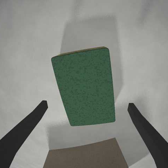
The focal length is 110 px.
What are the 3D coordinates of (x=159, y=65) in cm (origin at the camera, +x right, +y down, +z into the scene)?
(12.6, -3.2, 15.3)

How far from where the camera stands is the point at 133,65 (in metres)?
0.159

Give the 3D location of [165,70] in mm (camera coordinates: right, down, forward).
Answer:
(141, -23, 155)

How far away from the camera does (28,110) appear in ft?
0.694

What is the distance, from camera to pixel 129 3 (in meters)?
0.123

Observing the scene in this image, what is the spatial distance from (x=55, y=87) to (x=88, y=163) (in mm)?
163

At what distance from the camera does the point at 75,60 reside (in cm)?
12.8

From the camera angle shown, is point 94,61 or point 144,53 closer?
point 94,61

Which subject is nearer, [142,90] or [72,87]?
[72,87]

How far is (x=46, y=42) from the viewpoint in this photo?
0.158 m

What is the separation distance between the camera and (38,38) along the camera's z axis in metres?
0.156

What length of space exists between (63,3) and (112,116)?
0.604 ft

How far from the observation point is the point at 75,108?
6.01 inches

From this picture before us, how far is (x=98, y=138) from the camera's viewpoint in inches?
8.77

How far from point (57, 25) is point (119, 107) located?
17.2 centimetres

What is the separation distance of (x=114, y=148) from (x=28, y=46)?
248 mm
